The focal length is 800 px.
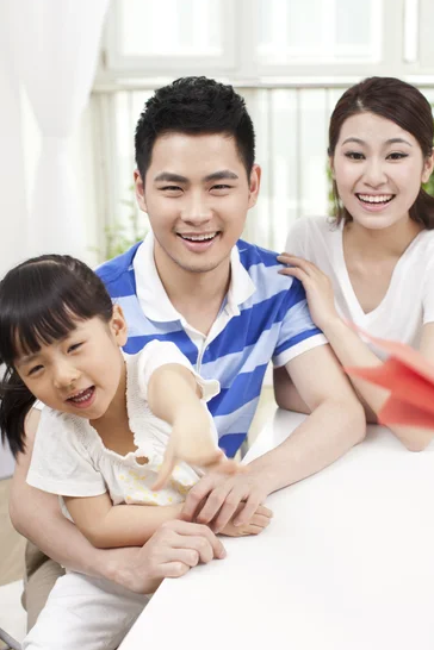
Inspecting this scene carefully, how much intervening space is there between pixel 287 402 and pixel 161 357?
52 centimetres

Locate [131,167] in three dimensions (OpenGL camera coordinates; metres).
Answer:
(-0.44, 0.82, -4.15)

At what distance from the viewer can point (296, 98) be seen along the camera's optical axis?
3955 millimetres

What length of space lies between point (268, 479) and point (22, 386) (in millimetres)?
379

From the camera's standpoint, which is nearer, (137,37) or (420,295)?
(420,295)

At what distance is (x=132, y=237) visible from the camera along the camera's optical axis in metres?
4.13

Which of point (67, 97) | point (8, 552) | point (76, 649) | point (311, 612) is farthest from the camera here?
point (67, 97)

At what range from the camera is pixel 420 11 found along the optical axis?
3.77 metres

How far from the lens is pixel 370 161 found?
1.49 metres

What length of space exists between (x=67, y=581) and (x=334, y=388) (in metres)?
0.53

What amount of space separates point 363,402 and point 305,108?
2.85 meters

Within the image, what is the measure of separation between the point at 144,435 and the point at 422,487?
1.29 feet

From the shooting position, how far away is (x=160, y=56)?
13.0ft

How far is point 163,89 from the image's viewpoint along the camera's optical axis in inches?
52.3

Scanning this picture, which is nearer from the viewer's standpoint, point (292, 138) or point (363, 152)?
point (363, 152)

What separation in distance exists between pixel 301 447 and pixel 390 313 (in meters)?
0.47

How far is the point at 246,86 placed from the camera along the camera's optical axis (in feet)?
12.9

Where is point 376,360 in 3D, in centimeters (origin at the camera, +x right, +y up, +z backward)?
(28, -6, -143)

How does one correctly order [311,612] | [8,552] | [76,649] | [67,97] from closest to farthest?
[311,612], [76,649], [8,552], [67,97]

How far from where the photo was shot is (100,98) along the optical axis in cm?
404

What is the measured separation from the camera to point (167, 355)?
102 centimetres

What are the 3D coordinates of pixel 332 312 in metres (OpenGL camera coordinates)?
(0.20, 0.02, -1.41)

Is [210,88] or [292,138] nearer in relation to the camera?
[210,88]
